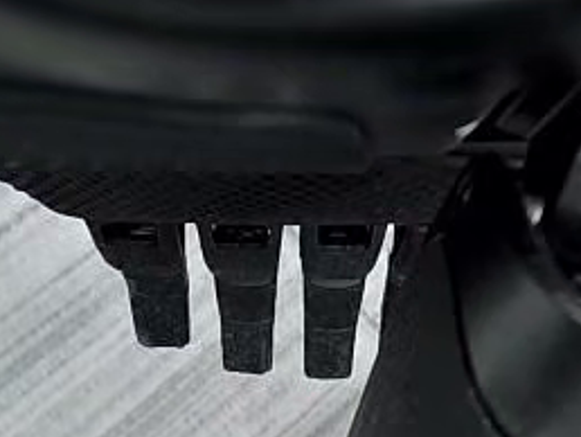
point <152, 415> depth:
56.1 cm
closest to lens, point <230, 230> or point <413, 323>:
Point <413, 323>
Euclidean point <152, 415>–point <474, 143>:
54.3 cm
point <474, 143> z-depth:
6.4 cm
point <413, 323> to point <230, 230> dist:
7.2 cm
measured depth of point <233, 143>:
6.2 cm
